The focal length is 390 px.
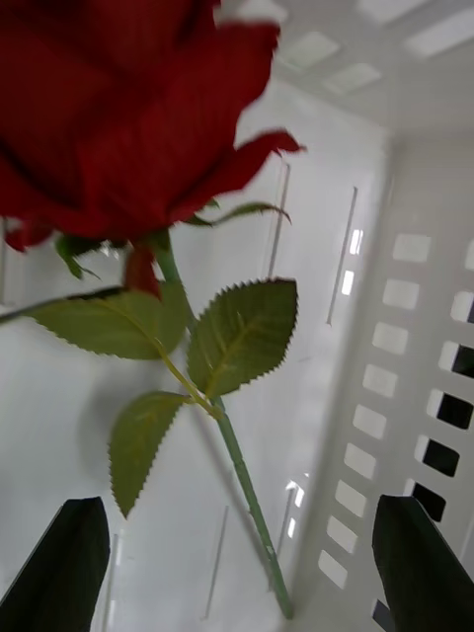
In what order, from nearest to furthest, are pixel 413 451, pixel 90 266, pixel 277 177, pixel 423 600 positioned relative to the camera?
pixel 423 600, pixel 90 266, pixel 277 177, pixel 413 451

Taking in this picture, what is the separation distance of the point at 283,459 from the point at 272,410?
0.037 metres

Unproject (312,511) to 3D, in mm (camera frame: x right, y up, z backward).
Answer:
(52, -125, -249)

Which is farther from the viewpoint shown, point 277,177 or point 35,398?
point 277,177

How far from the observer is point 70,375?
14.6 cm

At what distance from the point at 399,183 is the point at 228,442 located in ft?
0.543

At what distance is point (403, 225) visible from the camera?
20.8cm

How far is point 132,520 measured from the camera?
176 millimetres

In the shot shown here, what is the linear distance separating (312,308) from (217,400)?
7.0 centimetres

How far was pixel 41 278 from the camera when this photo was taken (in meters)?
0.135

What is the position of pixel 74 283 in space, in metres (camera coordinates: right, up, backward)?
(-0.058, 0.012, -0.142)

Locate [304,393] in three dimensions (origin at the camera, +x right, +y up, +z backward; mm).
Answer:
(41, -43, -220)

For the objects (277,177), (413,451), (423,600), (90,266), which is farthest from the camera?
(413,451)

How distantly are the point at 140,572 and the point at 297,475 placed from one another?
0.101 meters

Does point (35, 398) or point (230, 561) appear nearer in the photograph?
point (35, 398)

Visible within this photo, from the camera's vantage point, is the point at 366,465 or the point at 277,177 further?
the point at 366,465

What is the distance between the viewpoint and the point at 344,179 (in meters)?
0.198

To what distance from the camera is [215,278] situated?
17.1 centimetres

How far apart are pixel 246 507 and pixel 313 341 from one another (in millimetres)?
98

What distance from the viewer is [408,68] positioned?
0.502 feet

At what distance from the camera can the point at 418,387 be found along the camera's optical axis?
0.657ft

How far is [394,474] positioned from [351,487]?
31mm

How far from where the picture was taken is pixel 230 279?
0.176 m
